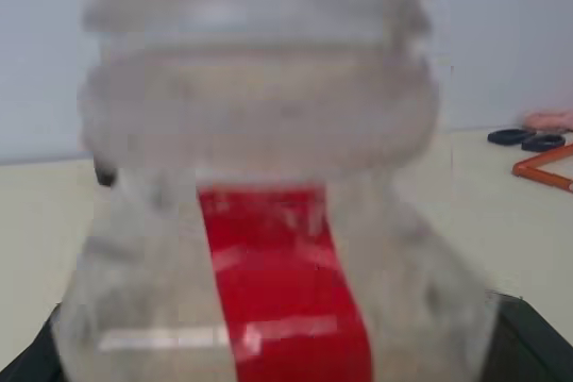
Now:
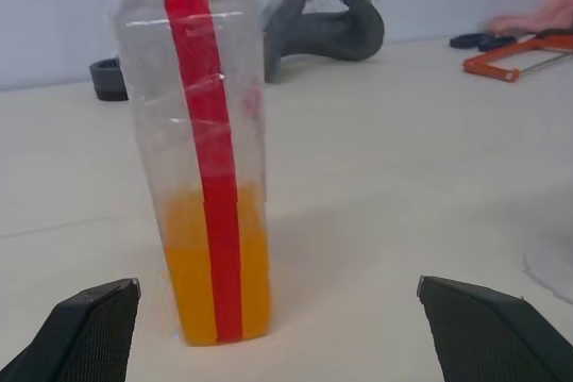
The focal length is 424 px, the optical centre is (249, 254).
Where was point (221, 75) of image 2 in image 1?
moved
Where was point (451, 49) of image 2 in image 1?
[490, 144]
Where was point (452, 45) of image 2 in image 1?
[490, 140]
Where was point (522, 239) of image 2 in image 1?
out of view
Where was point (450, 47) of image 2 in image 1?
[488, 142]
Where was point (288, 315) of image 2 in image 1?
out of view
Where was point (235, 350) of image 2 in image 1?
out of view
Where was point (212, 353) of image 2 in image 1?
out of view
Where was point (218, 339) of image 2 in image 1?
out of view
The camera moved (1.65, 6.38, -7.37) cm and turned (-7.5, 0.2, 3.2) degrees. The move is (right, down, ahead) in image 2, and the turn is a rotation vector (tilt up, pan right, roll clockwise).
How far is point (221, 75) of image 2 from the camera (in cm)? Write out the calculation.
In image 1: it moved, so can't triangulate
Depth by eye: about 13.6 cm
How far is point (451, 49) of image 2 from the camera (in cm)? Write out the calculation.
In image 1: (490, 144)
Lens distortion: small
Without the rotation = (490, 144) rotated by (7.5, -0.2, -3.2) degrees = (491, 68)
Parallax in x = 491 - 451 = 40 px
Pixels from centre = 491 - 249 = 242 px
Depth = (focal length * move right - pixels from centre * move ahead) / parallax = (424 * 1.65 - 242 * (-7.37)) / 40 = (699.6 - (-1783.54)) / 40 = 2483.14 / 40 = 62.1 cm
